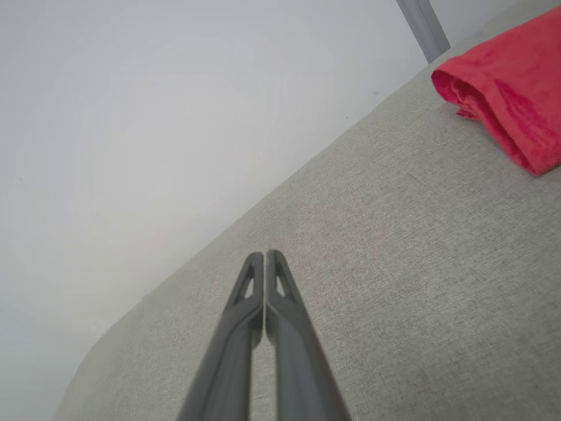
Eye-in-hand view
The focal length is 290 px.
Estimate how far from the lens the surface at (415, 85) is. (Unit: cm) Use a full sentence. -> From where the picture was taken, the surface at (415, 85) is about 36.1 cm away.
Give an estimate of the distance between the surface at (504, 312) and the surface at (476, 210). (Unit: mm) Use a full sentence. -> The direct distance between the surface at (504, 312) and the surface at (476, 210) works out to 70 mm.
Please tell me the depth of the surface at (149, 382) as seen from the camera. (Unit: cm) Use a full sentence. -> The surface at (149, 382) appears at a camera distance of 32.7 cm.
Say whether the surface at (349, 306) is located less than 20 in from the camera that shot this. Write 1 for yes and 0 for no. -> 1
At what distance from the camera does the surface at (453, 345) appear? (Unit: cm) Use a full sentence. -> In this image, the depth of the surface at (453, 345) is roughly 16.2 cm.
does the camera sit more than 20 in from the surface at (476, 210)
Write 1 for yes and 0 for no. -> 0
